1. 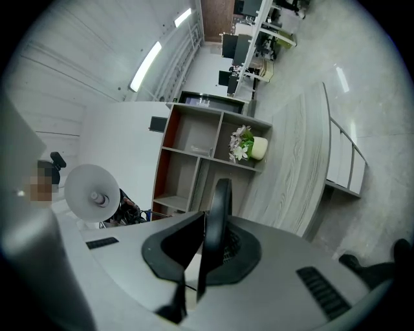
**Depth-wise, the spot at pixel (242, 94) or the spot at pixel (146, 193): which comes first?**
The spot at pixel (146, 193).

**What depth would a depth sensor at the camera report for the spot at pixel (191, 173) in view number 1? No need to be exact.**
Roughly 63 centimetres.

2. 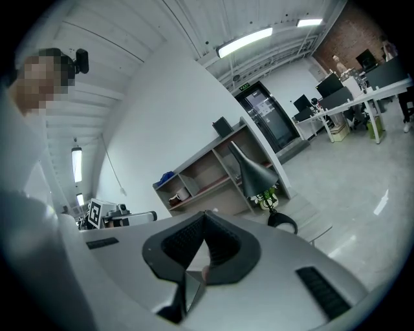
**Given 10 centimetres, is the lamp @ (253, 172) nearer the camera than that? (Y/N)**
N

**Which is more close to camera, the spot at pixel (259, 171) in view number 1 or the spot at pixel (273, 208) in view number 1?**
The nearer one is the spot at pixel (273, 208) in view number 1.

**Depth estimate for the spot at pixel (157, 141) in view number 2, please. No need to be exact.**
That's 87 centimetres.

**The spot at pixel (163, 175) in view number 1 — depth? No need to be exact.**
It's 58 centimetres away.

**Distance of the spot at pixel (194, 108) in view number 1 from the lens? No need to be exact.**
50 centimetres from the camera.

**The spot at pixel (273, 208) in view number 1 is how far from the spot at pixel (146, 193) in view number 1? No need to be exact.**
I get 79 centimetres.

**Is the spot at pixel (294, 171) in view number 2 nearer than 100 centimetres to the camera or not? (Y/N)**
N

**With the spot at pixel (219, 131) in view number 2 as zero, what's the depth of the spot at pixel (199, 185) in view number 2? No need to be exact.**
Roughly 22 centimetres.

